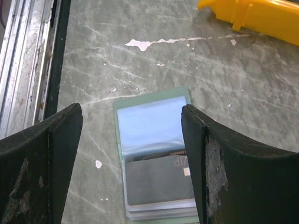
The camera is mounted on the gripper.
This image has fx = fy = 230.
After going 3.5 cm forward, am I still short of the card holder at x=156, y=159? Reply YES or NO.
NO
What lateral offset do the fingertips have to make up to be aligned with the card holder at x=156, y=159, in centimeters?
2.3 right
Sideways move to line up with the dark card at x=159, y=178, please. In centimeters, please.
2.6 right
Please tell me the depth of the dark card at x=159, y=178 as seen from the camera. In centimeters, please. Digits only.
26.7
